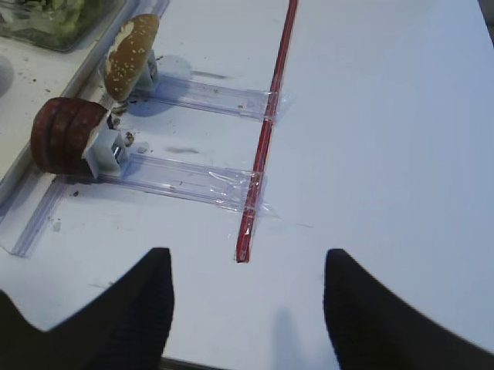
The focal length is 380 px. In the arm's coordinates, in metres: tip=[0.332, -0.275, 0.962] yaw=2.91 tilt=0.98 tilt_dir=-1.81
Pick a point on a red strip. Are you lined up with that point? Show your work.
Red strip: pixel (266, 131)
Spot straight below the gripper: (240, 362)
Gap right in the picture ~ 0.022 m
Gap up in the picture ~ 0.210 m
Picture right, in the arm's axes = (cos(yaw), sin(yaw)) = (cos(2.91), sin(2.91)) = (-0.973, 0.230)
Picture up, in the arm's axes = (-sin(yaw), cos(yaw)) = (-0.230, -0.973)
Move = gap right * picture right + gap up * picture up = 0.022 * (-0.973, 0.230) + 0.210 * (-0.230, -0.973) = (-0.070, -0.199) m
Target = tip + move = (0.332, -0.275) + (-0.070, -0.199) = (0.262, -0.474) m
Distance to move = sqrt((-0.070)**2 + (-0.199)**2) = 0.211 m
Lined up (within 0.02 m)? 0.211 >= 0.02, so no
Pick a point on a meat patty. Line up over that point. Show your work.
Meat patty: pixel (65, 135)
Spot straight below the gripper: (240, 362)
Gap right in the picture ~ -0.137 m
Gap up in the picture ~ 0.149 m
Picture right, in the arm's axes = (cos(yaw), sin(yaw)) = (cos(2.91), sin(2.91)) = (-0.973, 0.230)
Picture up, in the arm's axes = (-sin(yaw), cos(yaw)) = (-0.230, -0.973)
Move = gap right * picture right + gap up * picture up = -0.137 * (-0.973, 0.230) + 0.149 * (-0.230, -0.973) = (0.099, -0.176) m
Target = tip + move = (0.332, -0.275) + (0.099, -0.176) = (0.431, -0.451) m
Distance to move = sqrt(0.099**2 + (-0.176)**2) = 0.202 m
Lined up already (within 0.02 m)? 0.202 >= 0.02, so no
